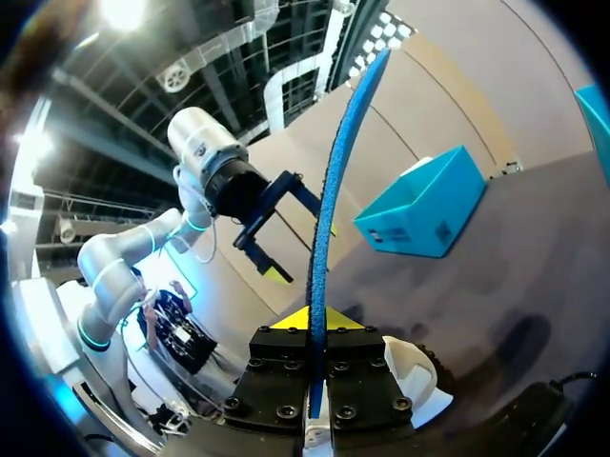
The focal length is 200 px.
Operator: How far off is the spot at pixel (342, 299) from whoever took this picture, in feet? Number only.
Robot: 1.9
Operator: What's the depth of the spot at pixel (261, 69) in this frame, in feet? Number only.
Robot: 12.1
Operator: How far does the camera sit from the spot at pixel (384, 124), in feet? Number only.
Robot: 5.7
Operator: the depth at the spot at pixel (218, 213), in feet? Number only.
Robot: 0.7
Operator: How far does the camera sit from the spot at pixel (342, 286), in feet? Number only.
Robot: 2.2
Operator: What's the z-distance of the spot at pixel (160, 167) from the camera, in feet? Number only.
Robot: 12.8
Operator: Find the distance between the spot at pixel (220, 234) and the camera. Answer in feet. Number only.
Robot: 5.9
